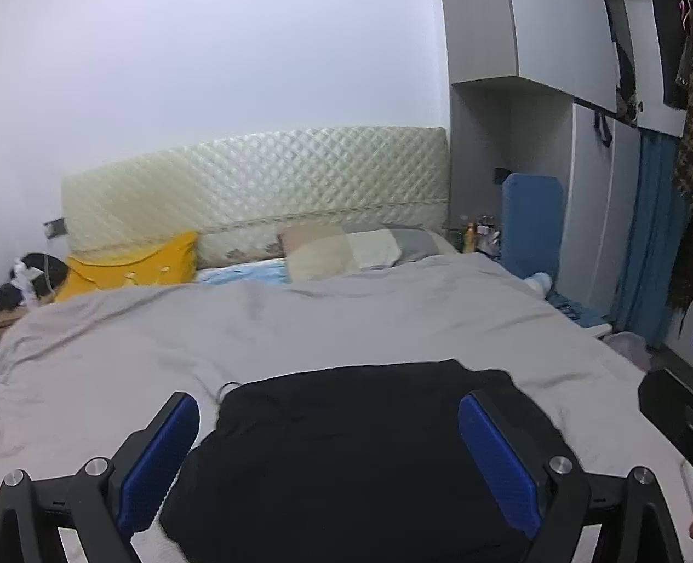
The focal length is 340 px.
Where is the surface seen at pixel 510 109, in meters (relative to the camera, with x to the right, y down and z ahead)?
(0.851, -0.892, 1.426)

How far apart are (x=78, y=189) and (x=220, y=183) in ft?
2.18

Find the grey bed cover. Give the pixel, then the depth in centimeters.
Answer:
(279,333), 83.5 centimeters

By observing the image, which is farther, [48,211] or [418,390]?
[48,211]

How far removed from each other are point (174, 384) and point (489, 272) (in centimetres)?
103.1

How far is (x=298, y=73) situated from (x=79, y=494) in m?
1.51

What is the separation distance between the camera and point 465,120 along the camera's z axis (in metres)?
1.41

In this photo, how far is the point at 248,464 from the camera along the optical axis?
1.095 feet

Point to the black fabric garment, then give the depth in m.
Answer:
[357, 470], 0.326 m

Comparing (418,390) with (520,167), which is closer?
(418,390)

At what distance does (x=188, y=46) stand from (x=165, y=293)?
1.04m

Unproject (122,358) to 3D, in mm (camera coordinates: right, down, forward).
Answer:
(-583, 197, 719)

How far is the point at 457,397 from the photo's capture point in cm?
44.5

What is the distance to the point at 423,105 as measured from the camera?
4.625ft

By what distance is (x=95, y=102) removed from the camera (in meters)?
1.01

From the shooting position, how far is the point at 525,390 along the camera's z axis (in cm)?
60.6

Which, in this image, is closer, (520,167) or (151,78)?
(151,78)

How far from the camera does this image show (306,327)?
85.8 centimetres

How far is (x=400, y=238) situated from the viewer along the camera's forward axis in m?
1.26
